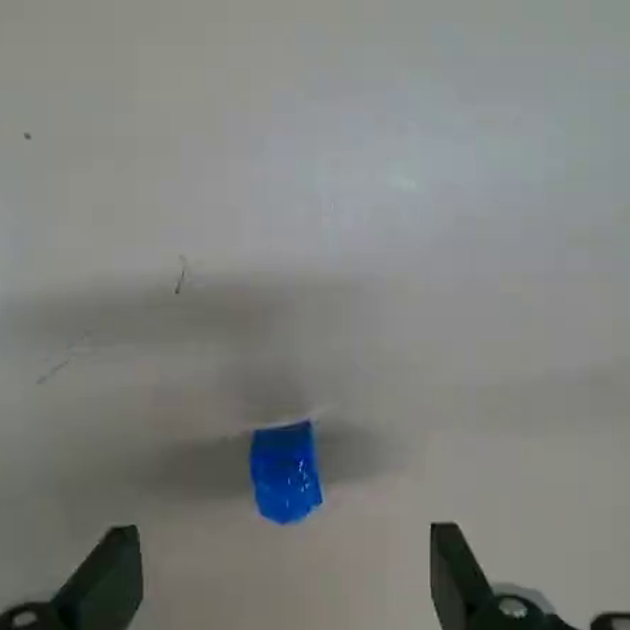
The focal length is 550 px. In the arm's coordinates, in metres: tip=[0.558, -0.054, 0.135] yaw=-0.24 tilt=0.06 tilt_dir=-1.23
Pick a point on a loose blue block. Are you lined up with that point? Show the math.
Loose blue block: pixel (284, 472)
Spot straight below the gripper: (295, 402)
Error right in the image ≈ -0.005 m
Error up in the image ≈ -0.021 m
Image right, in the arm's axes = (cos(yaw), sin(yaw)) = (cos(-0.24), sin(-0.24)) = (0.971, -0.238)
Image up, in the arm's axes = (-sin(yaw), cos(yaw)) = (0.238, 0.971)
Move = error right × image right + error up × image up = -0.005 × (0.971, -0.238) + (-0.021) × (0.238, 0.971) = (-0.010, -0.019) m
Goal = tip + move = (0.558, -0.054) + (-0.010, -0.019) = (0.548, -0.073) m
Distance to move = √((-0.010)² + (-0.019)²) = 0.021 m
Lined up (within 0.02 m)? 0.021 ≥ 0.02, so no
